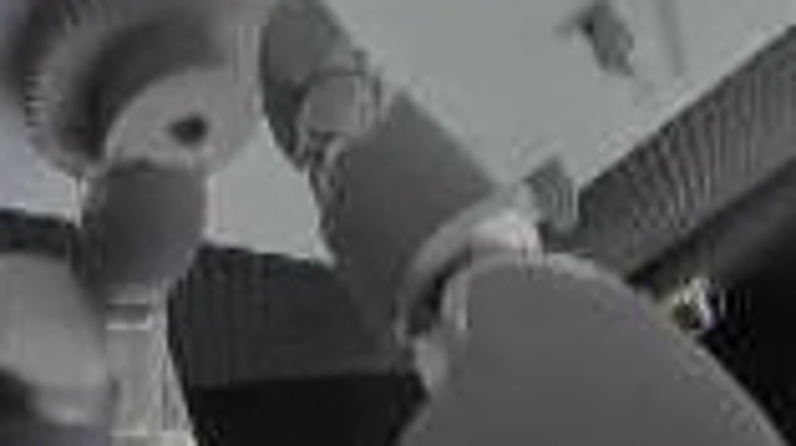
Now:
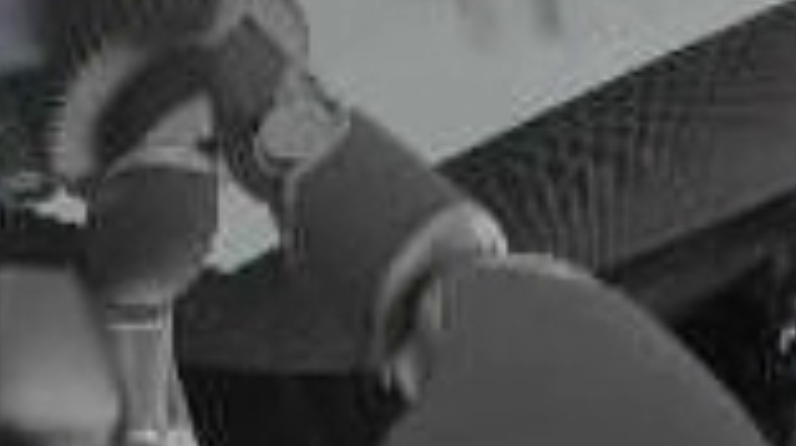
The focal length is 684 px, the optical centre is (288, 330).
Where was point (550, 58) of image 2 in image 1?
[677, 84]
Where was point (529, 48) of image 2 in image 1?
[665, 83]
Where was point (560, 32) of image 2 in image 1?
[683, 69]
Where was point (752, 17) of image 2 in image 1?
out of view
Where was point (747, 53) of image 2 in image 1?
out of view
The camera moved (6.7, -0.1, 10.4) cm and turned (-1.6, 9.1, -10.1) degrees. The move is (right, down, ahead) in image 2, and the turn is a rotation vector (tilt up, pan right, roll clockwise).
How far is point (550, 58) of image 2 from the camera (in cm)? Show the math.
Same point in image 1: (677, 84)
Lens distortion: too large to triangulate
Depth by eye ≈ 21.0 cm
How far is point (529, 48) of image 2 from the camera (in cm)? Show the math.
Same point in image 1: (665, 83)
Lens distortion: too large to triangulate
Depth by eye ≈ 20.0 cm
